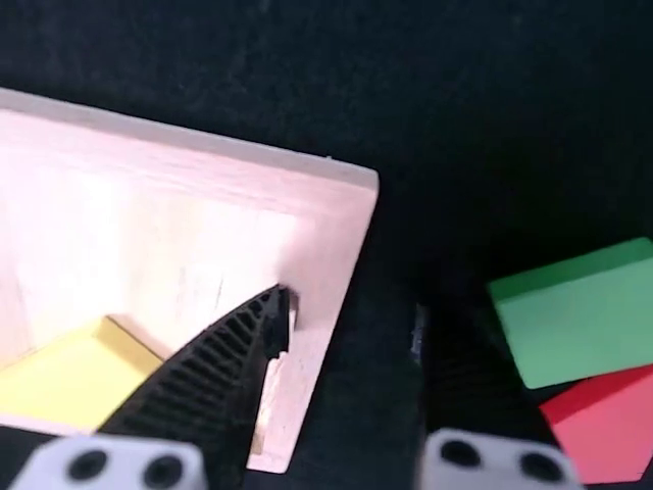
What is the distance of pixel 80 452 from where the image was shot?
0.243 feet

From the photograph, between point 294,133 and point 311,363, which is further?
point 311,363

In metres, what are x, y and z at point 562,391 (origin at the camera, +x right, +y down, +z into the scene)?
(0.078, 0.050, 0.150)

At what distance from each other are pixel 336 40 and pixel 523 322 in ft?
0.271

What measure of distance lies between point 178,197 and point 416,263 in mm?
66

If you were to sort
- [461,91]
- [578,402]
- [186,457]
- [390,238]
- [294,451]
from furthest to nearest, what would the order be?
1. [294,451]
2. [578,402]
3. [390,238]
4. [461,91]
5. [186,457]

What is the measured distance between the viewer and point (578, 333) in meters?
0.120

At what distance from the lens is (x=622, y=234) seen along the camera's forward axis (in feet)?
0.385

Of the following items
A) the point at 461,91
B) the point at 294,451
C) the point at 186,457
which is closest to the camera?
the point at 186,457

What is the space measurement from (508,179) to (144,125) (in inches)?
3.42

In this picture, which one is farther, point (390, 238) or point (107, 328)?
point (107, 328)

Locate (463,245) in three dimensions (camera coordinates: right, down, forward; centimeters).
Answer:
(3.8, 0.2, 12.4)

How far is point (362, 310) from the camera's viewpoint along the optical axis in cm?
14.1

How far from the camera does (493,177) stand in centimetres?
11.2

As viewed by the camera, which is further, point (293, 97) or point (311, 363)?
point (311, 363)

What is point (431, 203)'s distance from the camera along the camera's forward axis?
11.7cm

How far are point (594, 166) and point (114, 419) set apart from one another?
114mm

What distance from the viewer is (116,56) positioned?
101 mm

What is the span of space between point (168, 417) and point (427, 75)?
8.5 cm

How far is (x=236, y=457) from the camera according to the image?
0.290 feet

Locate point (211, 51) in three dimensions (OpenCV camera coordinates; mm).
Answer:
(-23, -39, 98)

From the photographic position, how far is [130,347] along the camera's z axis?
0.149 meters
